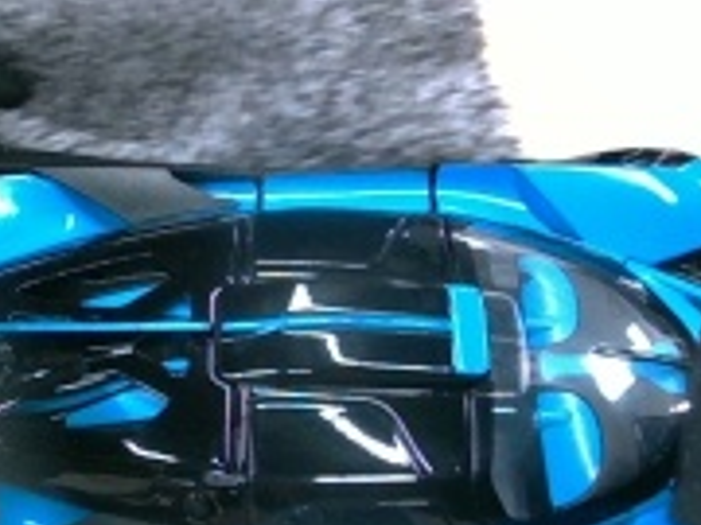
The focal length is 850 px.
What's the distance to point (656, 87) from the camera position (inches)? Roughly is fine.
7 inches
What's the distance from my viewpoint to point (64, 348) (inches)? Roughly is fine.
4 inches
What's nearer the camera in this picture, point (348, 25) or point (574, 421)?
Point (574, 421)
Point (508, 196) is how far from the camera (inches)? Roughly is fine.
5 inches
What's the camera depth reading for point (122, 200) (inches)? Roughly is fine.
4 inches
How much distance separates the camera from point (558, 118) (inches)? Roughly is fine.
6 inches
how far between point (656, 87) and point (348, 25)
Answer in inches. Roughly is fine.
3 inches
